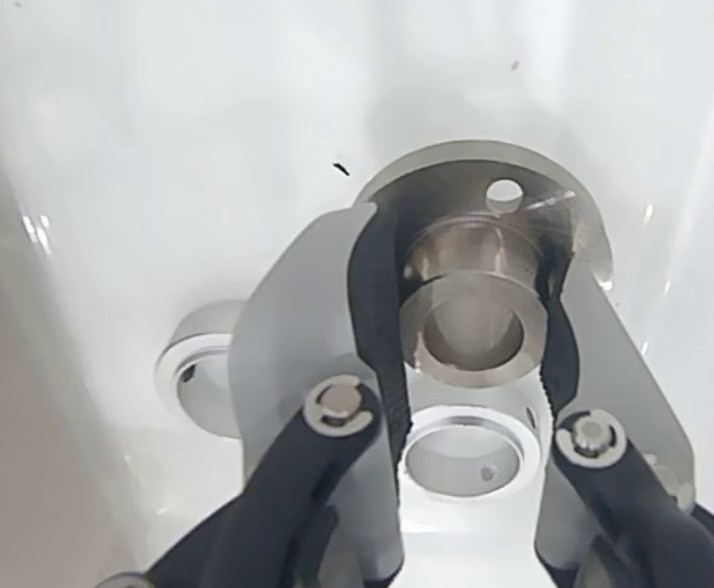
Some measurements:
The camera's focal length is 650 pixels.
1. What depth does the camera see the surface at (115, 108) at?
[A] 2.7 cm
[B] 9.0 cm
[C] 5.0 cm
[D] 16.4 cm
D
2. Tell me which of the surface at (583, 139) and the surface at (664, 521) sits nearer to the lens.
[A] the surface at (583, 139)
[B] the surface at (664, 521)
B
3. Can you tell how far the surface at (223, 133) is from the camera?
[A] 7.7 cm
[B] 16.3 cm
B
4. Distance from the surface at (505, 554) to the surface at (115, 108)?
[A] 88.6 cm
[B] 181.7 cm
[C] 43.2 cm
[D] 21.1 cm
D
5. whats closer to the camera the surface at (505, 554) or the surface at (629, 148)
[A] the surface at (629, 148)
[B] the surface at (505, 554)
A
